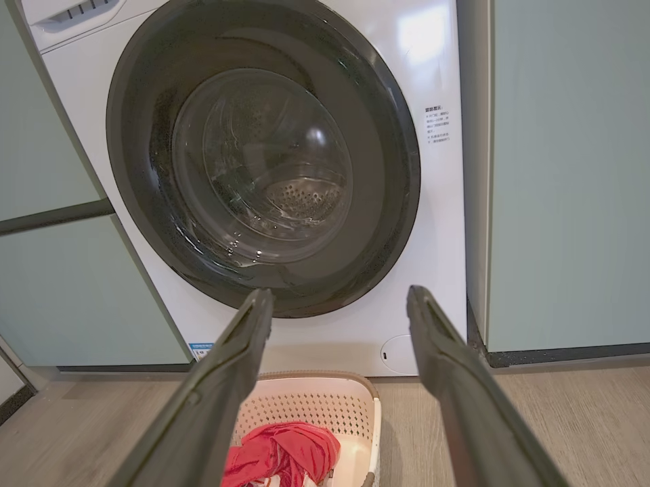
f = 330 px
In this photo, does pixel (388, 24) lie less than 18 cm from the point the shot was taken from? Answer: no
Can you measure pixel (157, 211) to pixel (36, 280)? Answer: 42.4 cm
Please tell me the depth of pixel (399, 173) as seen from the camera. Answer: 44.1 cm
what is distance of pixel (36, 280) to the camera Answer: 74.1 cm
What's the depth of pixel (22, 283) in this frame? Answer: 75.8 cm
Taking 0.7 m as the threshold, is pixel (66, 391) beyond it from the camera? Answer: yes
